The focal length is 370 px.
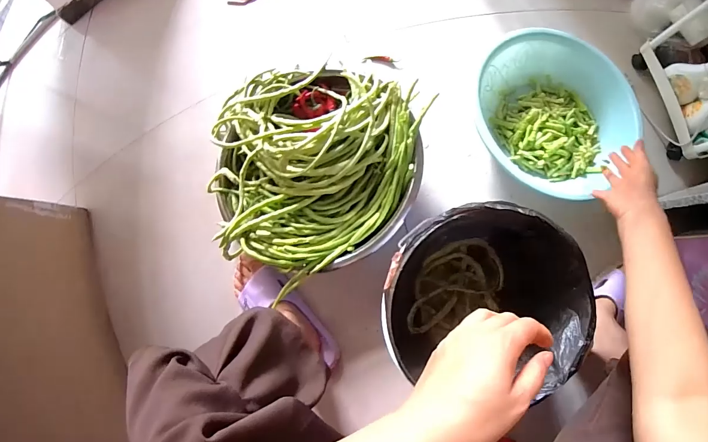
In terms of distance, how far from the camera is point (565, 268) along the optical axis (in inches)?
16.26

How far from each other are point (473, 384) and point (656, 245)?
255 mm

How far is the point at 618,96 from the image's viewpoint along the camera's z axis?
1.876 ft

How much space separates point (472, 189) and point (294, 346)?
1.478ft

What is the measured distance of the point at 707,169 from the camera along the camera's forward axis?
0.672 metres

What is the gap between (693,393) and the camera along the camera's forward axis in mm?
169

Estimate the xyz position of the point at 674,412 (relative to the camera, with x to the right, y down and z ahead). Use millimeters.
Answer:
(234, 137, 167)

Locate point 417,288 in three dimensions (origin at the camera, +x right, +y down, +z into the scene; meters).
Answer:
(0.109, 0.116, 0.618)

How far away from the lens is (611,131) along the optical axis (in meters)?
0.605

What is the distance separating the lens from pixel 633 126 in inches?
21.98

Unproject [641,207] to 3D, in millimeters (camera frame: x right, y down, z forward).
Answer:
(305, -28, 311)

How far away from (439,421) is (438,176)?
0.560m

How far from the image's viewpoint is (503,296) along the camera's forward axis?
1.948ft

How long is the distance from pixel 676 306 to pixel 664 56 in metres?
0.720

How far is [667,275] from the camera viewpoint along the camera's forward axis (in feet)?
0.823

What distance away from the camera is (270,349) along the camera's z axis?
1.320ft
